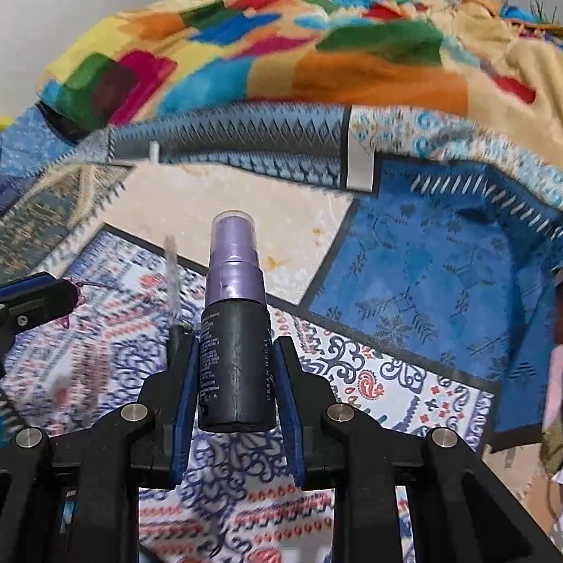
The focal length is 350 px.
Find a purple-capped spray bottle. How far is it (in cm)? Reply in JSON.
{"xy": [235, 340], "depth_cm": 10.5}
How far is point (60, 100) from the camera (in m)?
0.543
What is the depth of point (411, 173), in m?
0.256
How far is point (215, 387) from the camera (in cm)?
9.9
